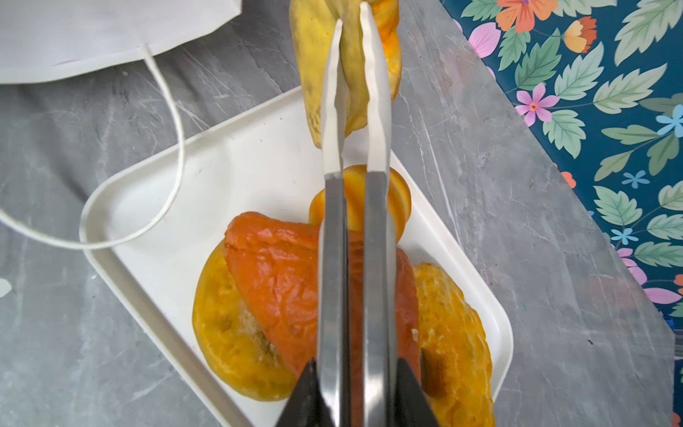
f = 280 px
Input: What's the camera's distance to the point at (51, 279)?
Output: 158 mm
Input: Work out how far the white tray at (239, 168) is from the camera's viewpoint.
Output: 211 mm
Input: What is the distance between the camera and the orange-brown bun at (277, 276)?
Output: 132 mm
